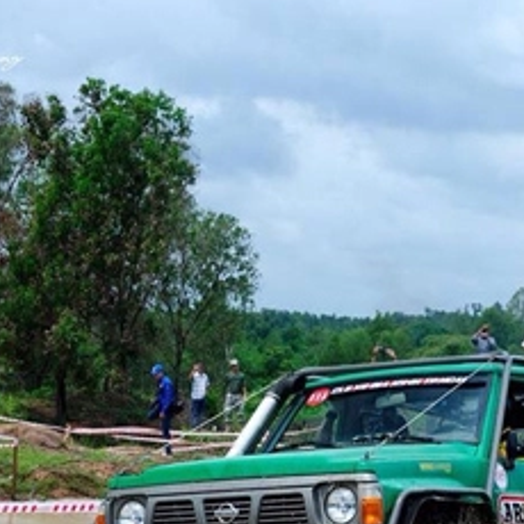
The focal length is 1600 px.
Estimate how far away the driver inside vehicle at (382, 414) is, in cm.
946.9
